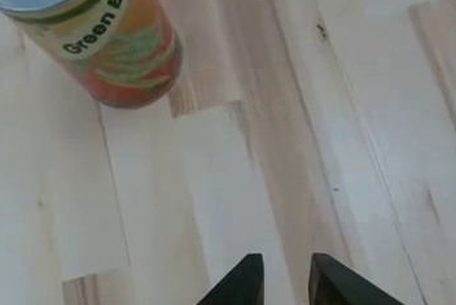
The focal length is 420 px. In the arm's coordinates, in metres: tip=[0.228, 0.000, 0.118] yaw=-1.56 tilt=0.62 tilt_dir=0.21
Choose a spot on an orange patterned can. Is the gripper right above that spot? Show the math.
Orange patterned can: pixel (86, 9)
Going straight down, the gripper lands at: (301, 292)
Error right in the picture ≈ -0.084 m
Error up in the picture ≈ 0.111 m
Picture right, in the arm's axes = (cos(yaw), sin(yaw)) = (cos(-1.56), sin(-1.56)) = (0.011, -1.000)
Picture up, in the arm's axes = (-sin(yaw), cos(yaw)) = (1.000, 0.011)
Move = error right · picture right + error up · picture up = -0.084 · (0.011, -1.000) + 0.111 · (1.000, 0.011) = (0.110, 0.085) m
New position = tip + move = (0.228, 0.000) + (0.110, 0.085) = (0.338, 0.085) m
Length of the move = √(0.110² + 0.085²) = 0.139 m
Lined up (within 0.02 m)? 0.139 ≥ 0.02, so no
